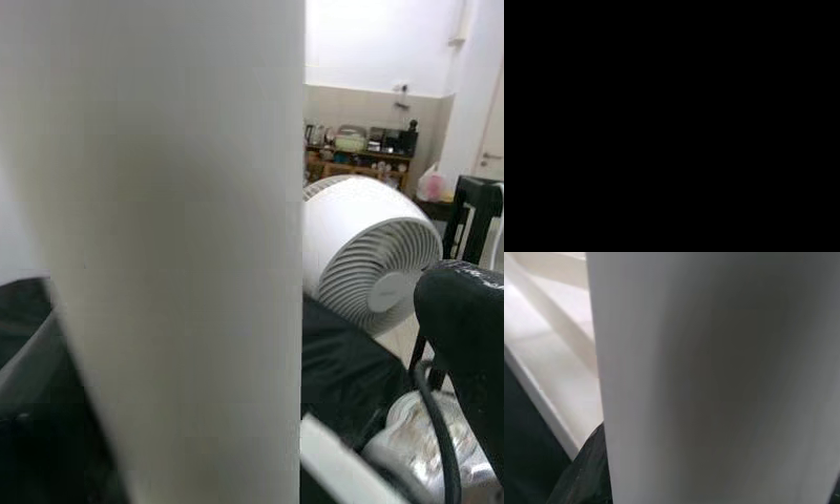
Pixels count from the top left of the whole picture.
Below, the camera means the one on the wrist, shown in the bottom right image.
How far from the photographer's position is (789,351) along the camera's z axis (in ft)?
0.145

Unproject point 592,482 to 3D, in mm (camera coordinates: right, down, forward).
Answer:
(-17, 22, 60)

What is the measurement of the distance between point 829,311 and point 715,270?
18mm

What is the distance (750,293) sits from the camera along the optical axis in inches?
1.60

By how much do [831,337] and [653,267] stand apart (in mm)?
29

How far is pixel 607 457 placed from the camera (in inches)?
2.59

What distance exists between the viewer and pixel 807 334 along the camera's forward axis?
4.4 centimetres

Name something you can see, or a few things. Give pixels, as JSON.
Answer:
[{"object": "leg", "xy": [723, 382]}]

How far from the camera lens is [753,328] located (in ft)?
0.139

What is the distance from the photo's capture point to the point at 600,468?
0.207 feet

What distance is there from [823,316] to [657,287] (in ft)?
0.081

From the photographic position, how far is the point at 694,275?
4.1 cm

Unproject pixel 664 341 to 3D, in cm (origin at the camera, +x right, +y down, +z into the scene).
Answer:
(-0.1, -0.6, 4.6)

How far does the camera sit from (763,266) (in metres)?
0.039
